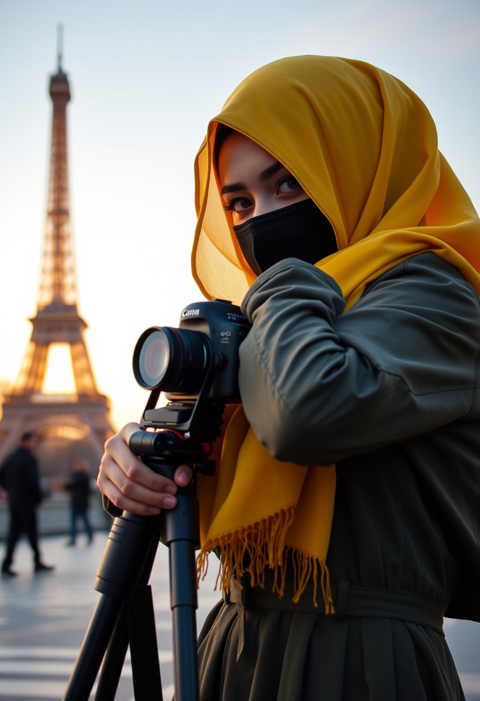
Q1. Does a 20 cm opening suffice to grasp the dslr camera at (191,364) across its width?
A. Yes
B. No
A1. A

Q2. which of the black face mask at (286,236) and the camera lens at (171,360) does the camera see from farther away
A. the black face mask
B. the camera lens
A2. A

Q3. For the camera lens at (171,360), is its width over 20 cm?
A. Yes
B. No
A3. B

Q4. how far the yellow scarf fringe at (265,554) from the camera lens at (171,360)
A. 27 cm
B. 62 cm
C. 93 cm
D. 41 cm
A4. A

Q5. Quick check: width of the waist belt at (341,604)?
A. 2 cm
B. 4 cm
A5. B

